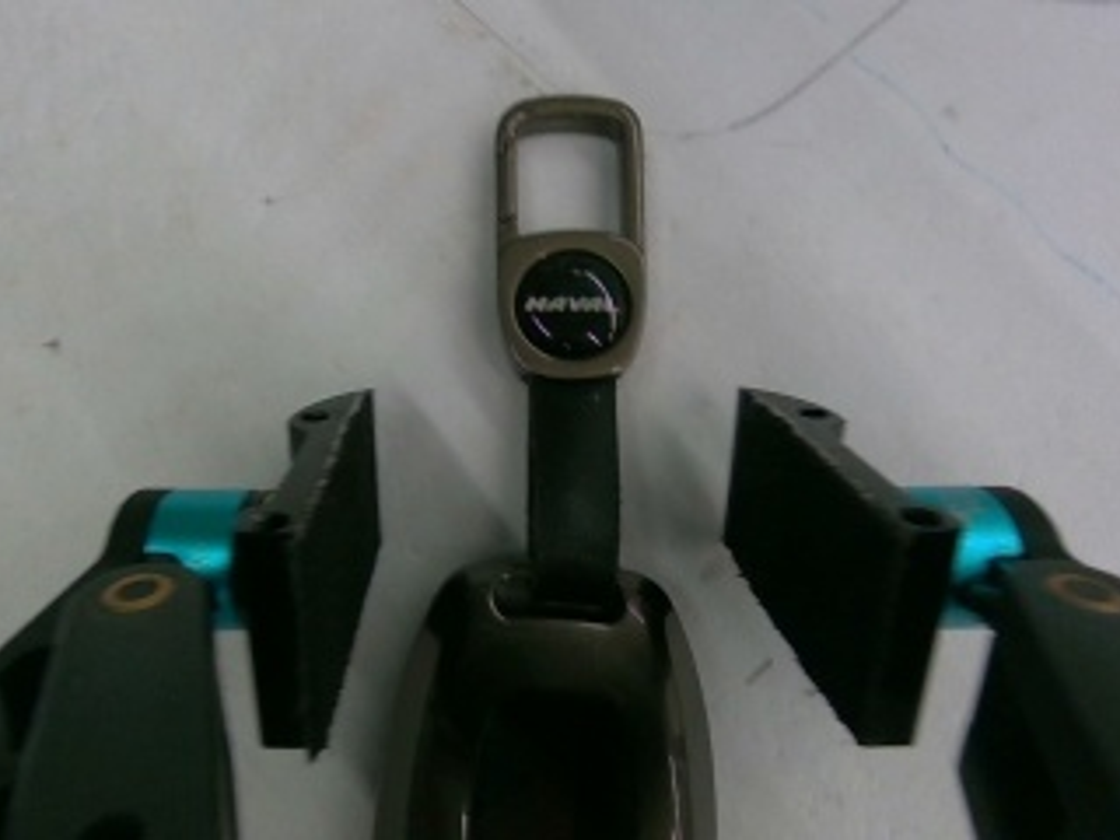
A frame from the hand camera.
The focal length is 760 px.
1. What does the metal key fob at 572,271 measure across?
0.8 inches
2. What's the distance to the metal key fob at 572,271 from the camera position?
3.9 inches
